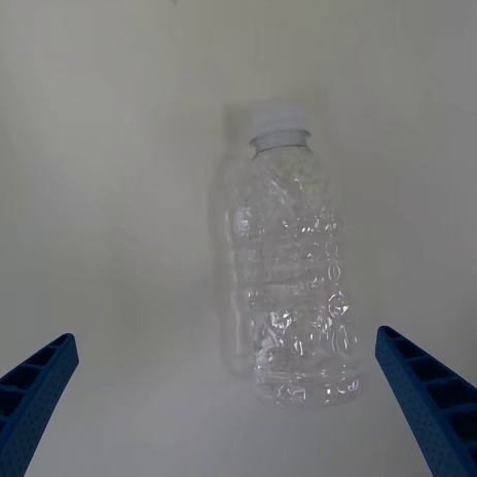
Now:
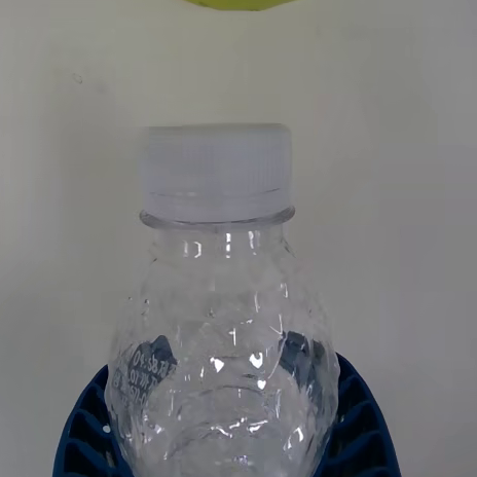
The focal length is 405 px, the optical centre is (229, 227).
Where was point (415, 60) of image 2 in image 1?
[416, 15]
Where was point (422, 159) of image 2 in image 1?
[418, 90]
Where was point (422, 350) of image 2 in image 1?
[416, 227]
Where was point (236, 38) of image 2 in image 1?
out of view
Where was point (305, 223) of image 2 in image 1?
[336, 129]
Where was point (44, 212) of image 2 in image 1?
[127, 100]
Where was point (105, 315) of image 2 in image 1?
[182, 187]
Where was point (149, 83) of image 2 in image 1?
[214, 4]
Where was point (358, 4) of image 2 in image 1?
out of view
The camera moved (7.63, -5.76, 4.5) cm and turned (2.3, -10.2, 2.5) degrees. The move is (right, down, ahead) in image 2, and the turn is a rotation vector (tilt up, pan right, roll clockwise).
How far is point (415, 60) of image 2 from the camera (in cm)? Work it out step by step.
In image 1: (416, 15)
Lens distortion: small
Without the rotation = (416, 15) rotated by (-2.3, 10.2, -2.5) degrees = (497, 5)
Shift in x = 497 − 415 = 82 px
Pixels from centre = 497 − 229 = 268 px
Depth = (focal length × move right − pixels from centre × move ahead) / shift = (405 × 7.63 − 268 × 4.5) / 82 = (3090.15 − 1206) / 82 = 1884.15 / 82 = 23.0 cm
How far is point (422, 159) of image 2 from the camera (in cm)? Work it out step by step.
In image 1: (418, 90)
Lens distortion: small
Without the rotation = (418, 90) rotated by (-2.3, 10.2, -2.5) degrees = (505, 84)
Shift in x = 505 − 422 = 83 px
Pixels from centre = 505 − 229 = 276 px
Depth = (focal length × move right − pixels from centre × move ahead) / shift = (405 × 7.63 − 276 × 4.5) / 83 = (3090.15 − 1242) / 83 = 1848.15 / 83 = 22.3 cm
